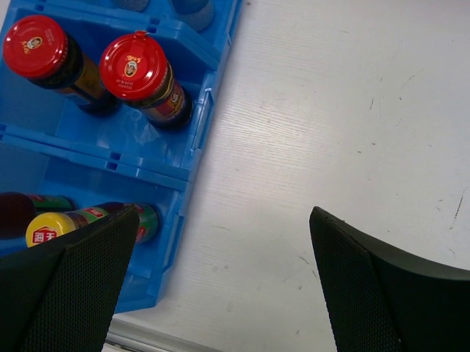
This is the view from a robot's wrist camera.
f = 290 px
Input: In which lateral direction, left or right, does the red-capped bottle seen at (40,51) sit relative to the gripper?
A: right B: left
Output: B: left
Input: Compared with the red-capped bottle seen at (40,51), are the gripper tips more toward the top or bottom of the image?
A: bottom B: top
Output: A: bottom
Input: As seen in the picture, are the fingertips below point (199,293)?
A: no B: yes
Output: A: no
